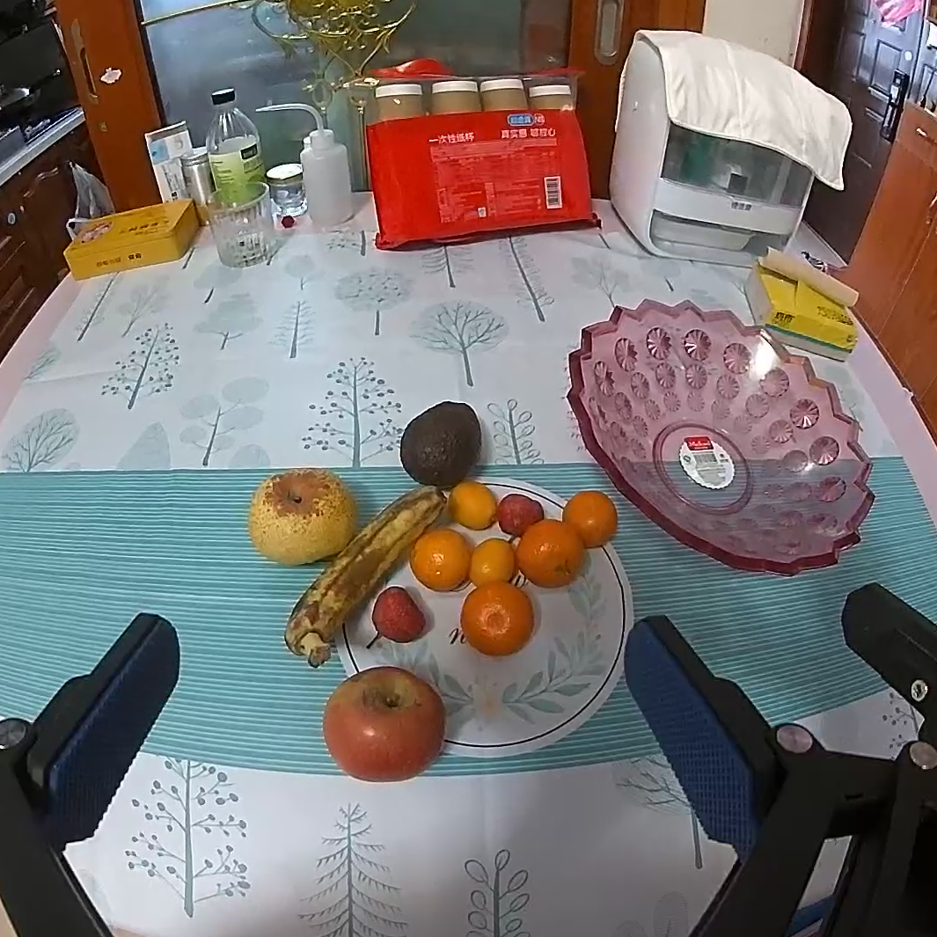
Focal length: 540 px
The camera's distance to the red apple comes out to 25.9 centimetres.
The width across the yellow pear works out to 7.1 centimetres.
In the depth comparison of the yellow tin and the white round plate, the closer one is the white round plate.
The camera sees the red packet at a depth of 56.0 centimetres.
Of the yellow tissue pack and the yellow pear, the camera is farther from the yellow tissue pack.
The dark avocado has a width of 6.6 centimetres.
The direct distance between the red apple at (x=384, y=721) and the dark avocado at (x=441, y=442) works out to 19.1 centimetres.
